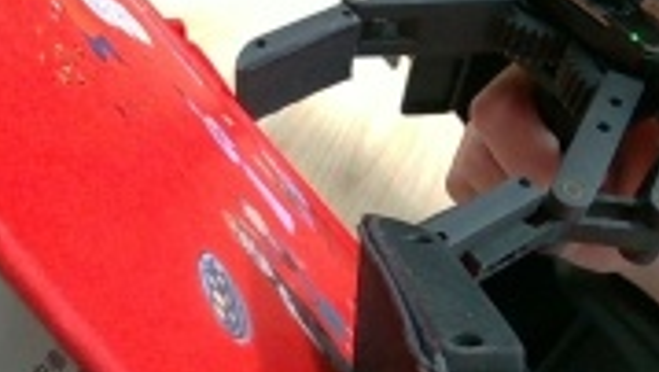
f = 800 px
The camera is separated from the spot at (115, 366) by 58 mm.
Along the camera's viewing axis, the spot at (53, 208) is 66 mm out.
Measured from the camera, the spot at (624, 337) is 386 mm away.
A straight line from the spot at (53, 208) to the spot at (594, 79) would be 193 mm long.
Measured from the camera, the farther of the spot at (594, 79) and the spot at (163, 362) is the spot at (594, 79).
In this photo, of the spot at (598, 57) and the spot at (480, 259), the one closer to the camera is the spot at (480, 259).
